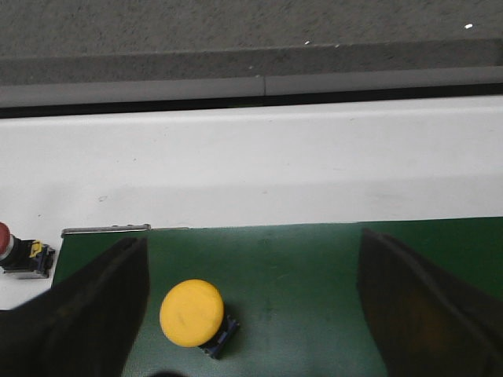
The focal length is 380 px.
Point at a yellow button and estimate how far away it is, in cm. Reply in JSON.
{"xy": [191, 316], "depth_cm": 23.9}
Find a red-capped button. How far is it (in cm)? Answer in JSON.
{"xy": [4, 229], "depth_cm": 33.1}
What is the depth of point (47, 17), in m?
0.435
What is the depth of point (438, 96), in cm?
46.1
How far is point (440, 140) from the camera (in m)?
0.426
